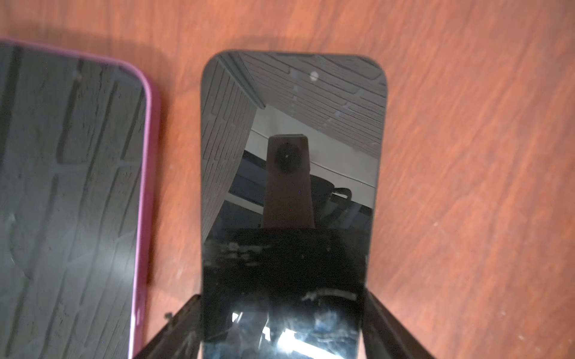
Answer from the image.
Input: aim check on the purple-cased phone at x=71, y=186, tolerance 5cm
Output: no
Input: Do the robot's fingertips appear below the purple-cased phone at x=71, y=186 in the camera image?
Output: yes
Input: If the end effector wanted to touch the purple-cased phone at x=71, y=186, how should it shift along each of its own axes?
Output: left 9.7cm, up 4.6cm, forward 2.0cm
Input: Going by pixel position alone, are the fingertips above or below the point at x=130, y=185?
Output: below
